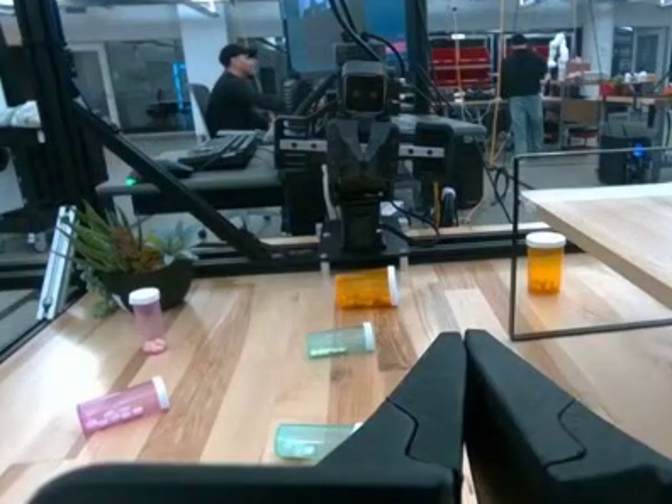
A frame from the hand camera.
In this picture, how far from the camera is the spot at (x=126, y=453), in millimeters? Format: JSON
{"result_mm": 412}
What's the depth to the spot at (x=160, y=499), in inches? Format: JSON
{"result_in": 1.5}
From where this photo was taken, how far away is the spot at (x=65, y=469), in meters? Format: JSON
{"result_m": 0.402}
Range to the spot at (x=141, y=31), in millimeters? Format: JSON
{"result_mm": 4355}
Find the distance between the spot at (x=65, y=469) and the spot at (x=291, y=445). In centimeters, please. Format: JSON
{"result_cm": 15.7}
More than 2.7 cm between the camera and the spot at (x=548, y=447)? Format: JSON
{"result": true}
